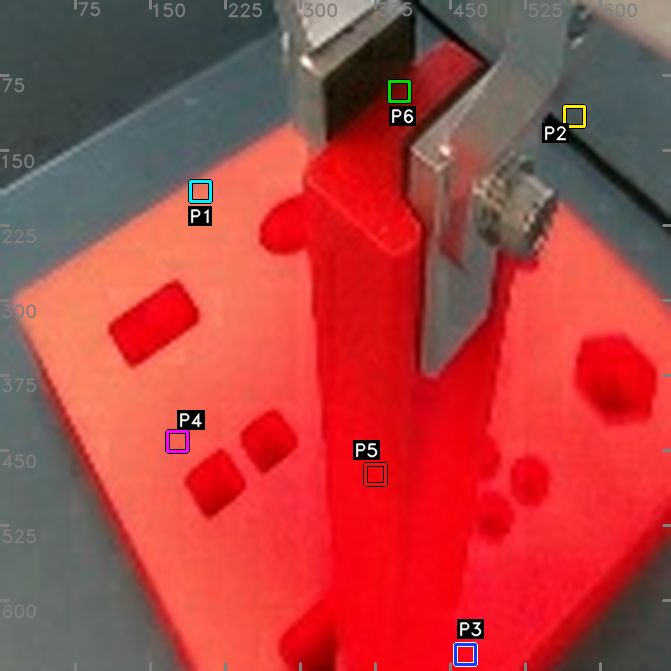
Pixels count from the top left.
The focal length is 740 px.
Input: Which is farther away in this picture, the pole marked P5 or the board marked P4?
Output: board
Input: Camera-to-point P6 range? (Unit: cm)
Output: 13.8
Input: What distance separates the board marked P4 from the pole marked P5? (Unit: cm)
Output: 14.6
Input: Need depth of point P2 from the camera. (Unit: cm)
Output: 45.1
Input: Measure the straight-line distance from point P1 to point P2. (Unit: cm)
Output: 23.1
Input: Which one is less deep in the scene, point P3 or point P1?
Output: point P3
